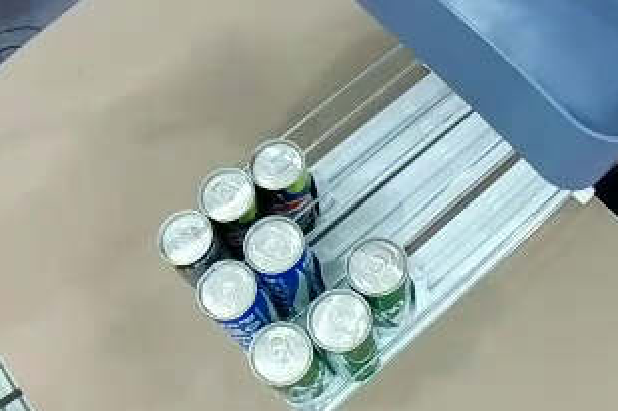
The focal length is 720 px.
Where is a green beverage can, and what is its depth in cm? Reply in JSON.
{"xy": [380, 279], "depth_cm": 57.8}
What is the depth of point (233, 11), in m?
0.869
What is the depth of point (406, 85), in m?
0.806
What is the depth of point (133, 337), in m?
0.721
